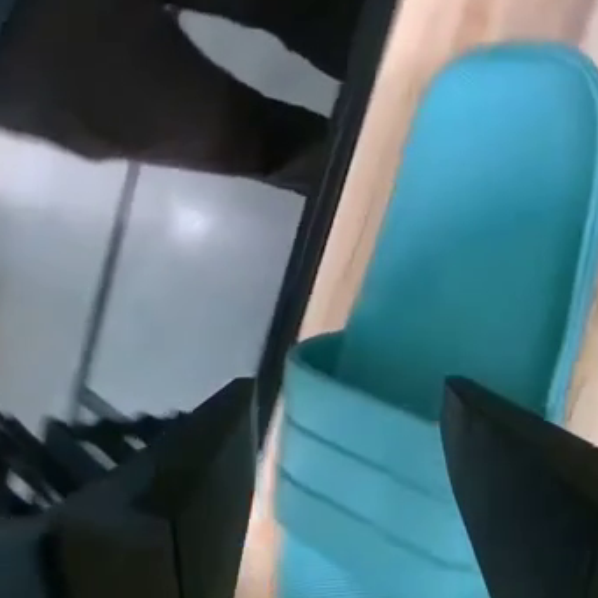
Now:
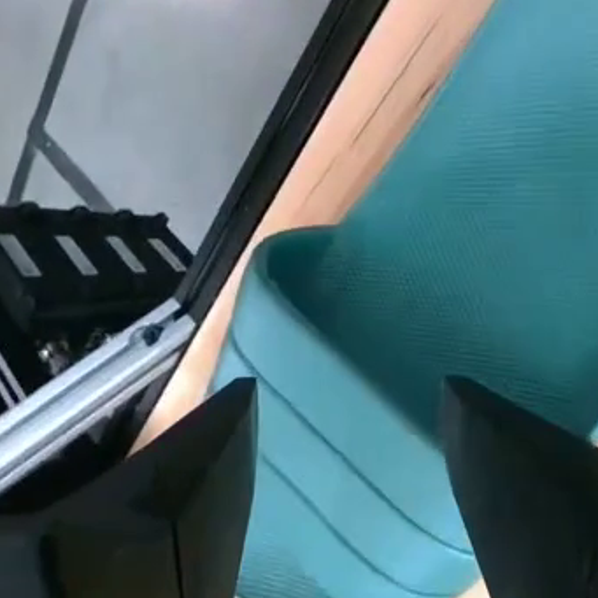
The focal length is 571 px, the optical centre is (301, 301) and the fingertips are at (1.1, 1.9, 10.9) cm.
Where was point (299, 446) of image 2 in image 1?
[344, 474]
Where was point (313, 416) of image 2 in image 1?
[351, 445]
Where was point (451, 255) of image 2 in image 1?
[421, 318]
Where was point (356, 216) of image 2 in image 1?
[355, 312]
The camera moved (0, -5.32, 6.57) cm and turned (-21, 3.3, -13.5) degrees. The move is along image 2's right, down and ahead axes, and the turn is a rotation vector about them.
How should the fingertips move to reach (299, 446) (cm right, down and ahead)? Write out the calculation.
Match in image 1: (344, 474)
Lens distortion: small
Corrected for the turn = (344, 474) rotated by (21, -3.3, 13.5) degrees = (294, 263)
Shift in y = 263 - 446 = -183 px
Pixels from centre = 263 - 301 = -38 px
Depth = (focal length * move down - pixels from centre * move ahead) / shift = (571 * (-5.32) - (-38) * 6.57) / (-183) = (-3037.72 - (-249.66)) / (-183) = -2788.06 / (-183) = 15.2 cm
Right of the camera = (x - centre x) * depth / focal length = (299 - 301) * 15.2 / 571 = -0.1 cm
Down from the camera = (y - centre y) * depth / focal length = (446 - 301) * 15.2 / 571 = 3.9 cm
From the fingertips = (right, down, depth) - fingertips = (-0.1, 3.9, 15.2) - (1.1, 1.9, 10.9) = (-1.2, 2.0, 4.3) cm
If I closed now, would that point be between the fingertips? no
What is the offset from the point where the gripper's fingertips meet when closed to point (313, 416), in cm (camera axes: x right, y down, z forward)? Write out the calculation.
Match in image 1: (351, 445)
Lens distortion: small
Corrected for the turn = (351, 445) rotated by (21, -3.3, 13.5) degrees = (307, 238)
Shift in y = 238 - 416 = -178 px
Pixels from centre = 238 - 301 = -63 px
Depth = (focal length * move down - pixels from centre * move ahead) / shift = (571 * (-5.32) - (-63) * 6.57) / (-178) = (-3037.72 - (-413.91)) / (-178) = -2623.81 / (-178) = 14.7 cm
Right of the camera = (x - centre x) * depth / focal length = (313 - 301) * 14.7 / 571 = 0.3 cm
Down from the camera = (y - centre y) * depth / focal length = (416 - 301) * 14.7 / 571 = 3.0 cm
From the fingertips = (right, down, depth) - fingertips = (0.3, 3.0, 14.7) - (1.1, 1.9, 10.9) = (-0.8, 1.1, 3.8) cm
If I closed now, would that point be between the fingertips? no
